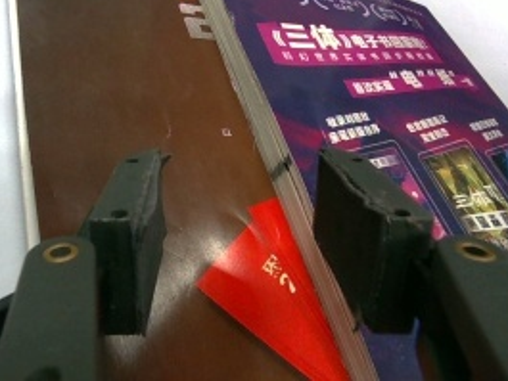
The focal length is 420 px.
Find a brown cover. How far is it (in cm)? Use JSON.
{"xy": [129, 92], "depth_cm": 13.2}
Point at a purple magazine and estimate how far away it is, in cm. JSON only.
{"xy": [378, 90], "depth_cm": 17.9}
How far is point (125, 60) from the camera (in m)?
0.139
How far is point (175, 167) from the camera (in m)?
0.122
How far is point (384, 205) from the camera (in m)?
0.072
